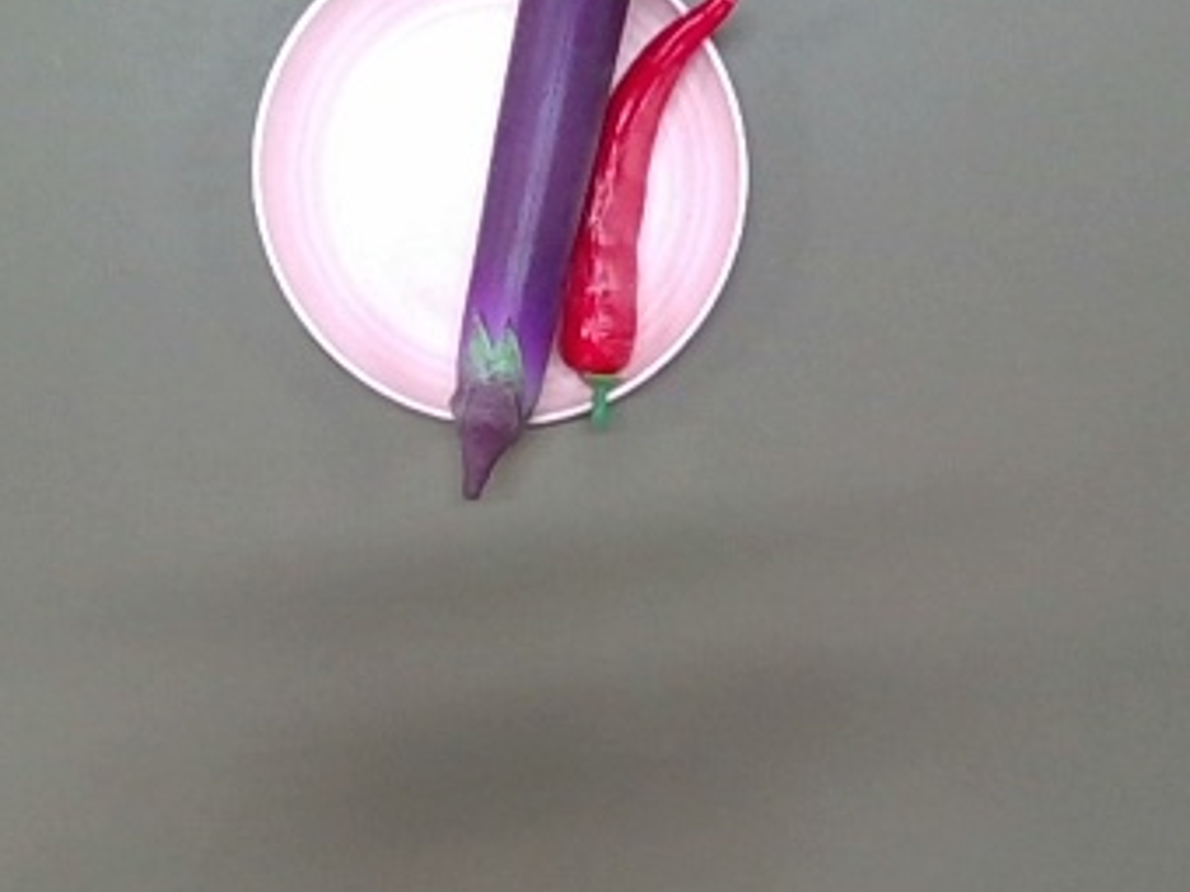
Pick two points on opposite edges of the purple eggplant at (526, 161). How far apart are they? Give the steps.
True size: about 3.8 cm
Edge pixels: (491, 155), (591, 174)
Size in the image = sqrt((591 - 491)^2 + (174 - 155)^2) = 102 px
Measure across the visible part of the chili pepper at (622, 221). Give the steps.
True size: about 14.4 cm
Edge pixels: (578, 372), (683, 16)
Size in the image = sqrt((683 - 578)^2 + (372 - 16)^2) = 371 px
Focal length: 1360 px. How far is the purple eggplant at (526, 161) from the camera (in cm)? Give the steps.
Depth = focal length * true size / size in the image = 1360 * 3.8 / 102 = 50.7 cm
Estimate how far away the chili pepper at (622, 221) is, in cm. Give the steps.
Depth = focal length * true size / size in the image = 1360 * 14.4 / 371 = 52.8 cm
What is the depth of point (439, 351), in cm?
57.2
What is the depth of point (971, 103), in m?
0.563
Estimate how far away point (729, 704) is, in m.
0.612
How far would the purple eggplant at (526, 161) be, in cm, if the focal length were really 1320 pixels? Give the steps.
Depth = focal length * true size / size in the image = 1320 * 3.8 / 102 = 49.2 cm
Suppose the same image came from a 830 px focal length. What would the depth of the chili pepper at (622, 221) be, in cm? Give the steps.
Depth = focal length * true size / size in the image = 830 * 14.4 / 371 = 32.2 cm
